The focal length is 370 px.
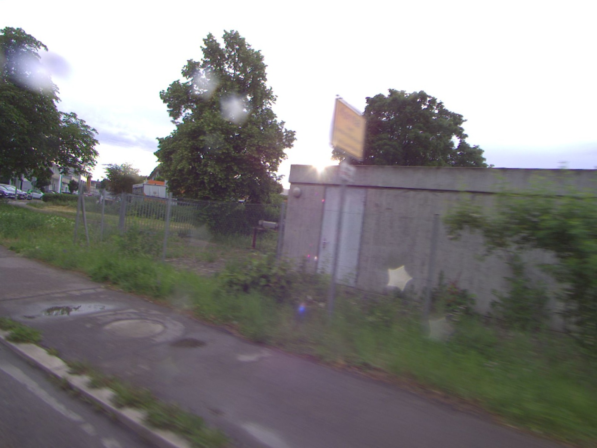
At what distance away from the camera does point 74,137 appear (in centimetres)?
2496

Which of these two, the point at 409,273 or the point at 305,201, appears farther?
the point at 305,201

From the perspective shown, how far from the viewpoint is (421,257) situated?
28.4 feet

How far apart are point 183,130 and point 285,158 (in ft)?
18.7

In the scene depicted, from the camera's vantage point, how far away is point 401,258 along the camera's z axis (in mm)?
8922

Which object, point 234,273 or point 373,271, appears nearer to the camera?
point 234,273

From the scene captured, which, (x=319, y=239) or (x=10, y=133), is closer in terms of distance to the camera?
(x=319, y=239)

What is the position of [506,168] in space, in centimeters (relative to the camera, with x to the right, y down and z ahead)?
(444, -115, 776)

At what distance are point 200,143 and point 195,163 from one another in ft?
3.39

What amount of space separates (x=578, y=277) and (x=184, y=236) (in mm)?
18316

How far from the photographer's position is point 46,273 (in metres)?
6.95

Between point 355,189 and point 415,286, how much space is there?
2.88 metres

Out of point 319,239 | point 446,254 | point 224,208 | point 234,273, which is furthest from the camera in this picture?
point 224,208

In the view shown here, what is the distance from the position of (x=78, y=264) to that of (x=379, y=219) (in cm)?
676

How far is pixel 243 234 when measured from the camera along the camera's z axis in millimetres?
23009

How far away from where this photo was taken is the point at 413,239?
878cm

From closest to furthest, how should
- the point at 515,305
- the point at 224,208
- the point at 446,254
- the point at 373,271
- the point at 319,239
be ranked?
the point at 515,305 < the point at 446,254 < the point at 373,271 < the point at 319,239 < the point at 224,208

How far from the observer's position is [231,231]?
22013 mm

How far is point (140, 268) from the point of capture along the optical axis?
6.58 meters

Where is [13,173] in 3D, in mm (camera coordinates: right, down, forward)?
(-18882, -3208, 25162)

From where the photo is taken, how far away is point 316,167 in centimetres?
1039

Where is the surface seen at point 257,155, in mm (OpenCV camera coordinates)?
(-2195, -3522, 19944)

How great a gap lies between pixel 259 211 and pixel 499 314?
713 inches
